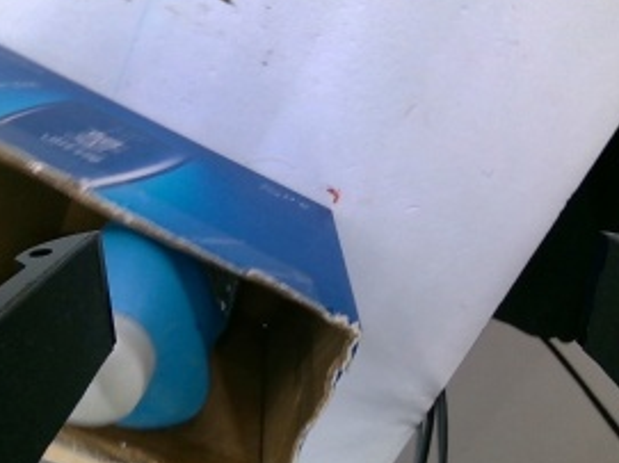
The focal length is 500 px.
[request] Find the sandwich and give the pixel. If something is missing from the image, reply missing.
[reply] missing
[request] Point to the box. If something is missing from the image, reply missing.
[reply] [161, 195]
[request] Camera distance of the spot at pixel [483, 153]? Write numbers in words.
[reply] thirty-three centimetres
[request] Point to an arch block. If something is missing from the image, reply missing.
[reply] missing
